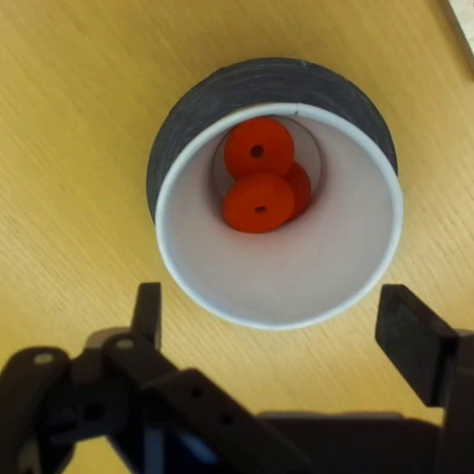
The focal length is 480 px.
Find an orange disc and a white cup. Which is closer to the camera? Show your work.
Orange disc: at (261, 196), depth ≈ 24.1 cm
White cup: at (275, 280), depth ≈ 21.6 cm
Depths: 21.6 < 24.1
Answer: white cup
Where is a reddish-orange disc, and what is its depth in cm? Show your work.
Position in the image: (299, 182)
Edges: (296, 162), (300, 214)
Size in pixels = sqrt((300 - 296)^2 + (214 - 162)^2) = 52 px
Actual size ≈ 2.8 cm
Distance from the camera = focal length * actual size / size in pixels = 480 * 2.8 / 52 = 25.8 cm
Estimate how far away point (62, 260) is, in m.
0.322
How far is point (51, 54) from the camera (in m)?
0.274
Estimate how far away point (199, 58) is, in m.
0.264
